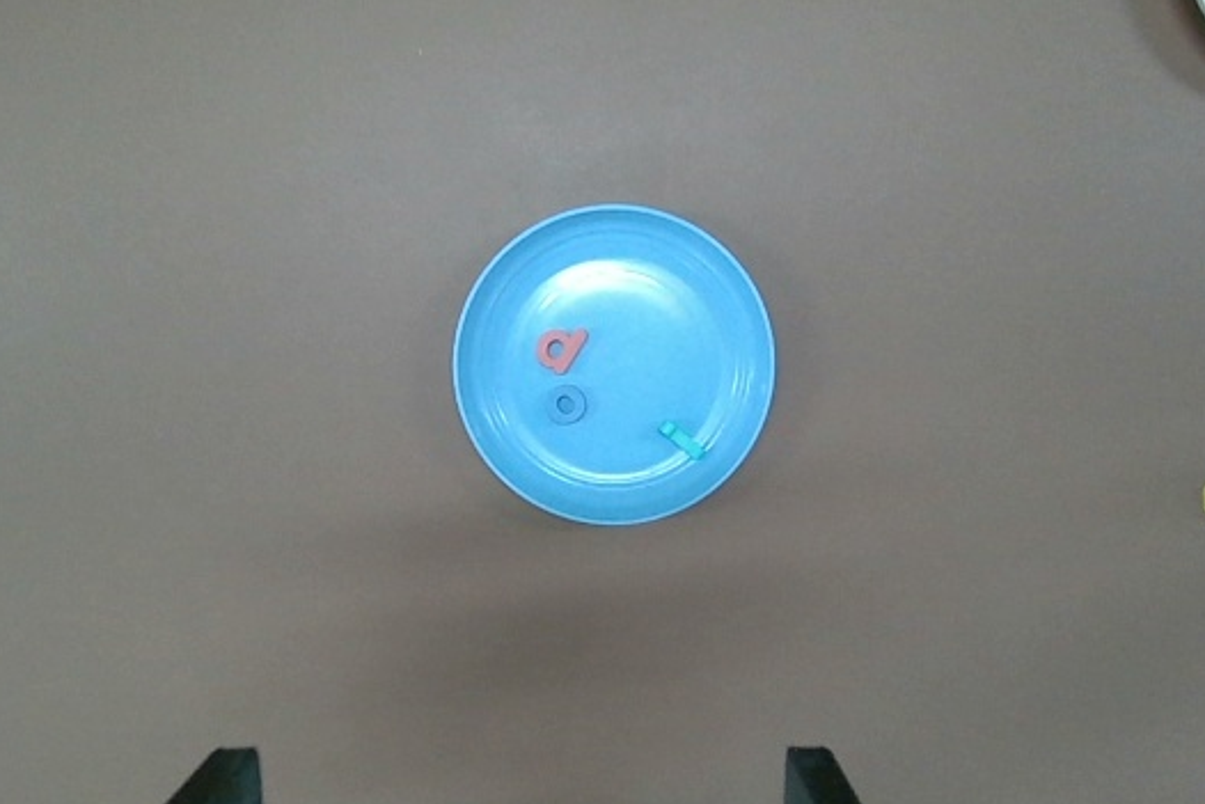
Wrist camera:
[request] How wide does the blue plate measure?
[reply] 0.196 m
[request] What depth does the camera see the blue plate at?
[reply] 0.562 m
